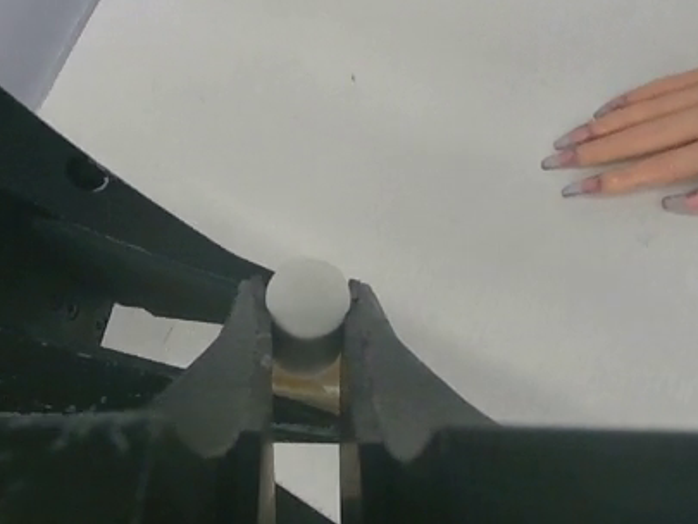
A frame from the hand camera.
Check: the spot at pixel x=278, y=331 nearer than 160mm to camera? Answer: Yes.
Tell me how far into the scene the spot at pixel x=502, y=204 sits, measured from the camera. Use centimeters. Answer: 42.4cm.
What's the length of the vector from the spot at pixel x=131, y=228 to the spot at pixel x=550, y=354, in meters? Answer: 0.300m.
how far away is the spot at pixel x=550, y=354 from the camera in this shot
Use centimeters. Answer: 39.3cm.
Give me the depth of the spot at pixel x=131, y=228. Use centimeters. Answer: 14.9cm.
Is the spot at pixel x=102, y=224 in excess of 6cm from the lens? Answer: Yes.
